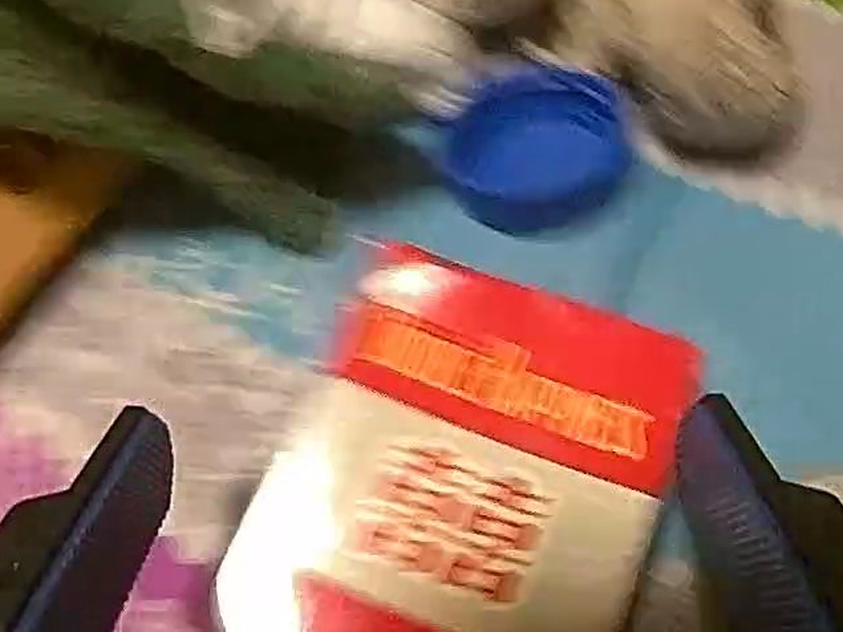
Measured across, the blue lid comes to 38 millimeters.
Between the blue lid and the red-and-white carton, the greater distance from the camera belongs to the blue lid.
